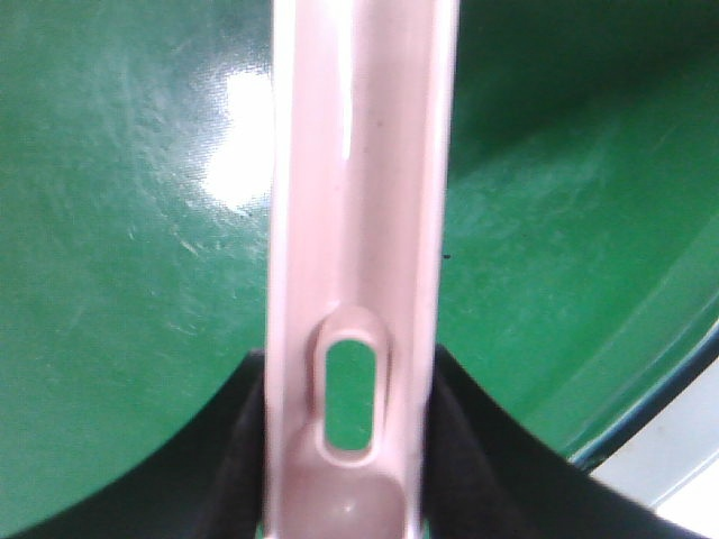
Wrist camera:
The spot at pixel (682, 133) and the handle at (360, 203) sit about 12.2 centimeters from each other.
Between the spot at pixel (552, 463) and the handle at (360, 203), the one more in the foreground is the spot at pixel (552, 463).
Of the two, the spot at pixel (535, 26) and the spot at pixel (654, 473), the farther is the spot at pixel (654, 473).
